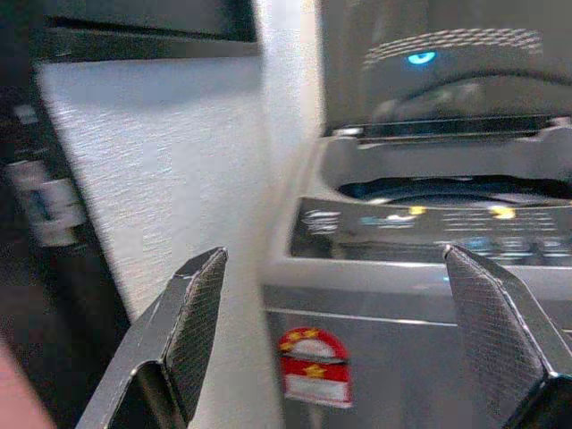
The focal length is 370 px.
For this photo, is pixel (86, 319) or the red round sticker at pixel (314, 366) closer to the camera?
Closer: pixel (86, 319)
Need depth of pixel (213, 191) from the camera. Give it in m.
Depth: 0.557 m.
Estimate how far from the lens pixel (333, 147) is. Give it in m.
Looks like 0.643 m.
